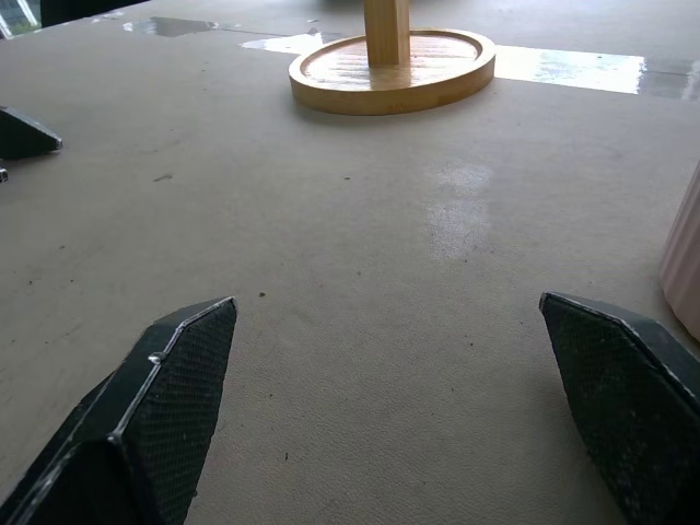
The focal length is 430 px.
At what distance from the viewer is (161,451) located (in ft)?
0.212

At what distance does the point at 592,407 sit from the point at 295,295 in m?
0.082

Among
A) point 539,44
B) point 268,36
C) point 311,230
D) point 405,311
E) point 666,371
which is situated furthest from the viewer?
point 268,36

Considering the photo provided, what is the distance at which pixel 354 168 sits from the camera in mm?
187

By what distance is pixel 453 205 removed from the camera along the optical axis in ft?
0.513

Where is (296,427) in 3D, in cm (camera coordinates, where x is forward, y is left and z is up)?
(9.8, 1.1, -3.8)

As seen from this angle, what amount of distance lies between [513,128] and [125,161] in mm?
194

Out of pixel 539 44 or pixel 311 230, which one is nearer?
pixel 311 230

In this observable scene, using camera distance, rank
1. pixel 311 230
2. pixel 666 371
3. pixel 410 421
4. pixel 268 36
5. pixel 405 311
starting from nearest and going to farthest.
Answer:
pixel 666 371 → pixel 410 421 → pixel 405 311 → pixel 311 230 → pixel 268 36

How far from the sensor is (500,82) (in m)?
0.241

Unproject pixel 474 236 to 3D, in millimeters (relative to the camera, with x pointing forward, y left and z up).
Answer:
(141, -42, 8)

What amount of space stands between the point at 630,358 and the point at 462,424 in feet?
0.123

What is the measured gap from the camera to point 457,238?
0.464ft

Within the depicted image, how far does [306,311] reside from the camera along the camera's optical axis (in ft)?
0.411

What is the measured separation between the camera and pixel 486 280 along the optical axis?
124 mm

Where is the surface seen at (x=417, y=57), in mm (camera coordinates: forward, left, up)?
(258, -44, 123)

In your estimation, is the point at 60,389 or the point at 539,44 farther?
the point at 539,44

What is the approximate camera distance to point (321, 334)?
0.388 feet

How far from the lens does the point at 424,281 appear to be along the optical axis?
0.418ft

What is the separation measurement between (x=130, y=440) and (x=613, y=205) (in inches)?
6.02

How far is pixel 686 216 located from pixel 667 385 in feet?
0.198

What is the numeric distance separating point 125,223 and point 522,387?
6.32 inches

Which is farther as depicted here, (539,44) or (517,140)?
(539,44)
